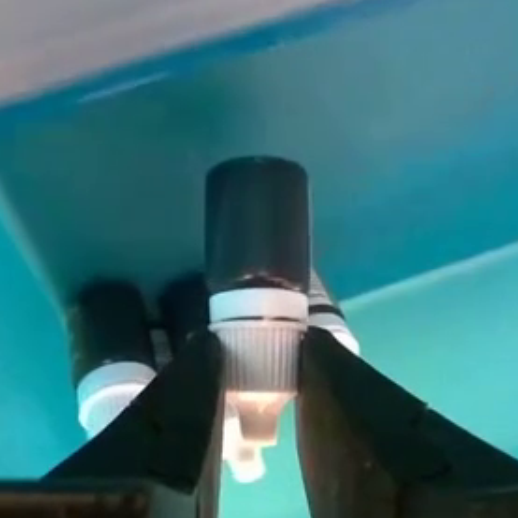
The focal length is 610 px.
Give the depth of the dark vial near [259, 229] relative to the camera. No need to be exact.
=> 11 centimetres.
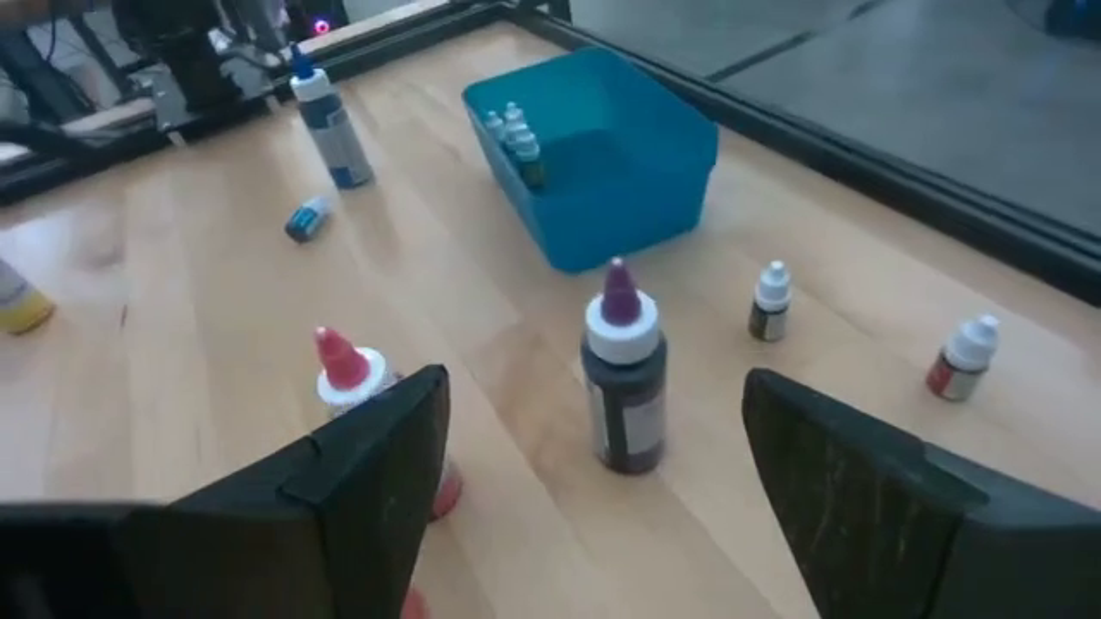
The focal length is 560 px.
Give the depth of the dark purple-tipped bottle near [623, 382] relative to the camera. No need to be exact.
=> 21 centimetres.
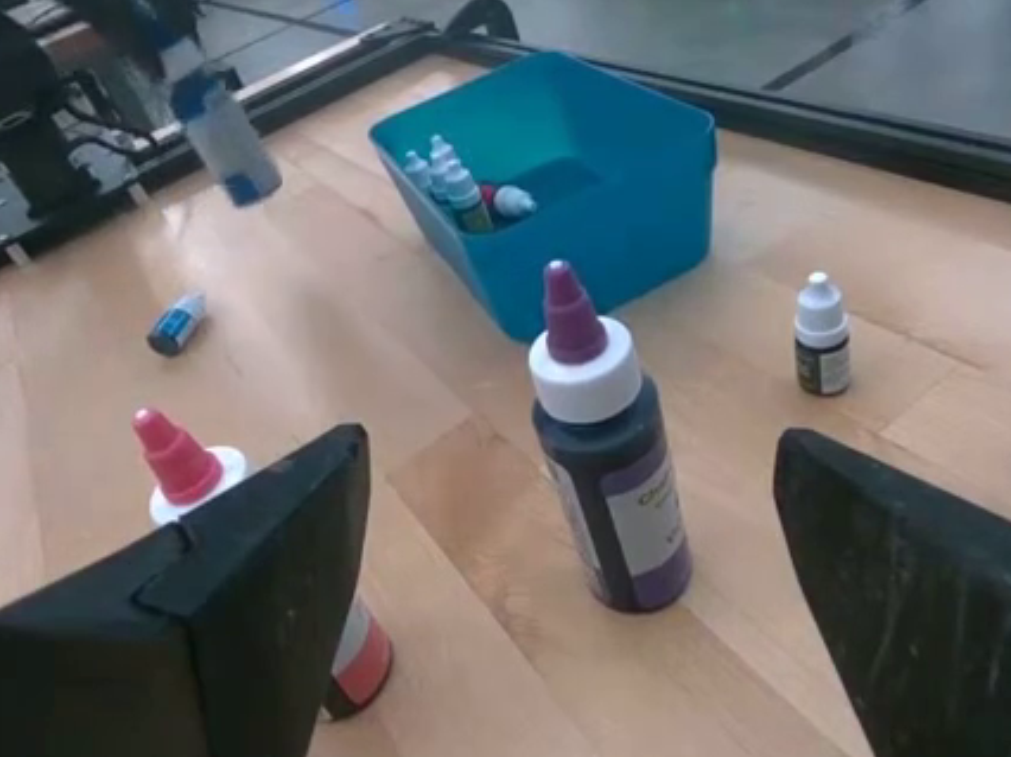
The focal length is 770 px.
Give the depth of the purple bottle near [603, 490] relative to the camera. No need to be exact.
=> 20 centimetres.
